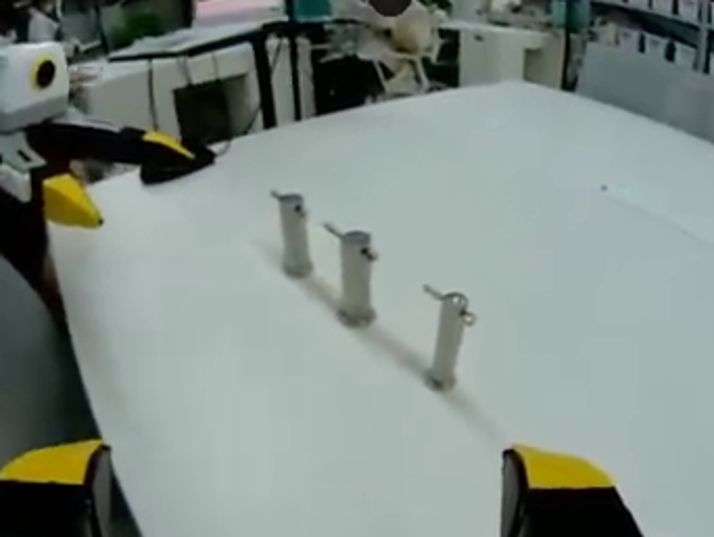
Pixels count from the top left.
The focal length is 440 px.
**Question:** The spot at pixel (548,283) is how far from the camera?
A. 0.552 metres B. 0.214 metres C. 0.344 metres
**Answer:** C. 0.344 metres

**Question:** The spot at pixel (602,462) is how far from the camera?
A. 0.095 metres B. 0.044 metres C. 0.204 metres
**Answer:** C. 0.204 metres

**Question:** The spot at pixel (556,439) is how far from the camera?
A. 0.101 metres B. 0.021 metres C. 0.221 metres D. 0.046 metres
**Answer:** C. 0.221 metres

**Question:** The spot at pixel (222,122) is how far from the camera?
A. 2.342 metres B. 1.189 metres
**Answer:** A. 2.342 metres

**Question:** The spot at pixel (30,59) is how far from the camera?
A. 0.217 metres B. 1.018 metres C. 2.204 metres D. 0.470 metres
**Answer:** A. 0.217 metres

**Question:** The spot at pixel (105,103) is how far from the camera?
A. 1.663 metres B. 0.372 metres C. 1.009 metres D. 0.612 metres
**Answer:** A. 1.663 metres

